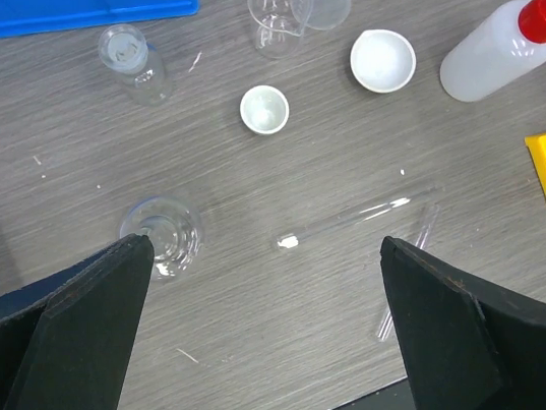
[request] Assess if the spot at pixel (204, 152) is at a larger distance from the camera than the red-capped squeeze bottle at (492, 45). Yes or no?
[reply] Yes
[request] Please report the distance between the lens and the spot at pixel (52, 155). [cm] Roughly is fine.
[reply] Looks like 40 cm.
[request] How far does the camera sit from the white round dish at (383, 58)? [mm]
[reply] Its depth is about 399 mm.
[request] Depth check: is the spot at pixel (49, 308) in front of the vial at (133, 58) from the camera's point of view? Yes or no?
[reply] Yes
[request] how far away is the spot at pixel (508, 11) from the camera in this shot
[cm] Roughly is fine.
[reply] Approximately 31 cm.
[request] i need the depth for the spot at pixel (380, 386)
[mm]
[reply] The camera is 394 mm from the spot at pixel (380, 386).
